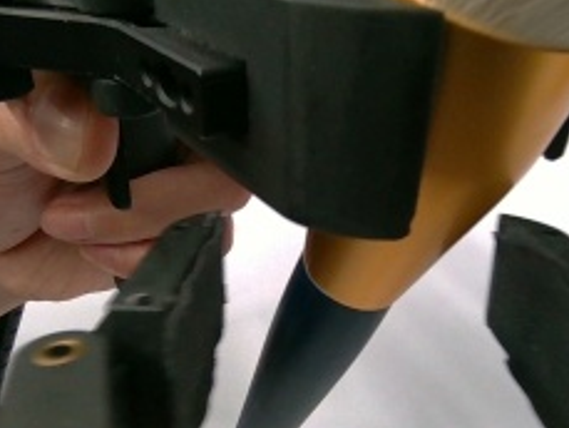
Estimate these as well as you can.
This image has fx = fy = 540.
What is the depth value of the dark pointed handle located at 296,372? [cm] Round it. 9 cm.
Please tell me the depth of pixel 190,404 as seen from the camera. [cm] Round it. The camera is 9 cm from pixel 190,404.
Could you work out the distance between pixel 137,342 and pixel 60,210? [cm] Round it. roughly 7 cm
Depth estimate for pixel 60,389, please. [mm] 70 mm.
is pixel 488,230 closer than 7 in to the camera no
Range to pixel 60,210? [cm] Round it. I'd say 14 cm.
